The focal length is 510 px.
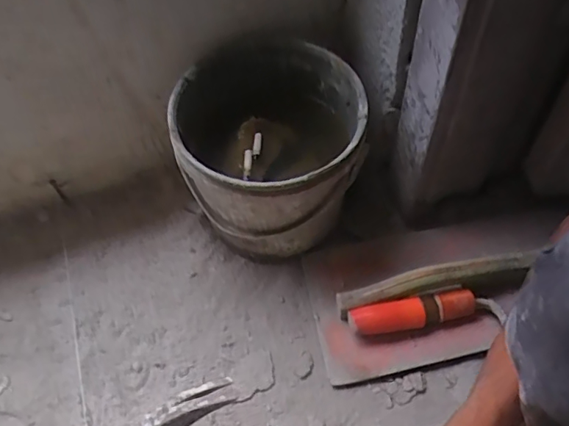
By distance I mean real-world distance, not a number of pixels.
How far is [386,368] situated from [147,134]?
1.323 ft

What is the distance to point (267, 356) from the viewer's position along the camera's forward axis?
0.563 metres

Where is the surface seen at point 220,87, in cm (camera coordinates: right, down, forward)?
(-7.1, -14.0, 57.1)

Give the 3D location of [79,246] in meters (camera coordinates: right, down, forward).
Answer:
(-0.267, 0.043, 0.664)

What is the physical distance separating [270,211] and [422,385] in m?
0.243

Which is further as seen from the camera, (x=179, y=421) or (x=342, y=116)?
(x=342, y=116)

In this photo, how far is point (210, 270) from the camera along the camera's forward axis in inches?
24.82

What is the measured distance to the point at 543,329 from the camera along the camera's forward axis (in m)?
0.228

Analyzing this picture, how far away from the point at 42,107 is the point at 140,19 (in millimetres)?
161

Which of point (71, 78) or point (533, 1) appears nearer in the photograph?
point (533, 1)

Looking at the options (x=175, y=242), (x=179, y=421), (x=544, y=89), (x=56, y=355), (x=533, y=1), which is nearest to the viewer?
(x=179, y=421)

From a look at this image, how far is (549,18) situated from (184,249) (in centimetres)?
46.2

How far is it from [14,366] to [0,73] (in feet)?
1.062

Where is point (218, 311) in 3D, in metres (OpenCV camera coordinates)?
(-0.078, 0.117, 0.608)

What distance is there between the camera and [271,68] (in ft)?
1.915

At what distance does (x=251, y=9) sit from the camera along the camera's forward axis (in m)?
0.580

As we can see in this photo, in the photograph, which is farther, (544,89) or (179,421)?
(544,89)

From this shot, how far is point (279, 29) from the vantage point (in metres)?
0.581

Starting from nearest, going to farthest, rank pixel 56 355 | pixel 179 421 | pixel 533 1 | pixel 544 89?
pixel 179 421 → pixel 533 1 → pixel 544 89 → pixel 56 355

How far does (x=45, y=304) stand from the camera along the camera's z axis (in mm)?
612

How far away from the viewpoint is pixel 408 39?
503mm

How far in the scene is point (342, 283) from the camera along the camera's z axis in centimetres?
60.5

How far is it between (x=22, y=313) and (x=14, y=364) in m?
0.058
